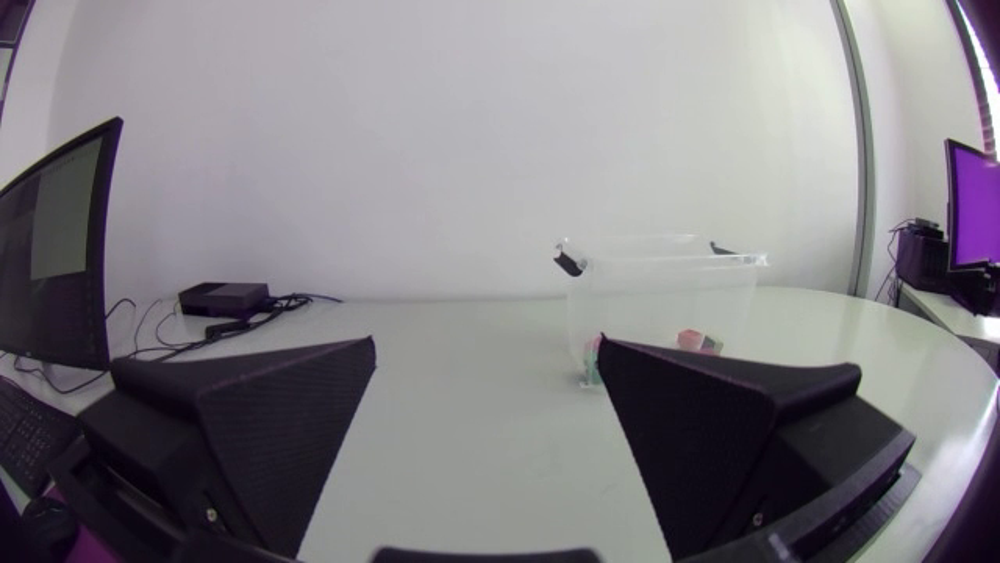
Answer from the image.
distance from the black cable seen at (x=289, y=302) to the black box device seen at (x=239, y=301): 5.3 inches
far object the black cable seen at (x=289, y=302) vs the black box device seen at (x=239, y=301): the black cable
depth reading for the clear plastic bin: 15.3 inches
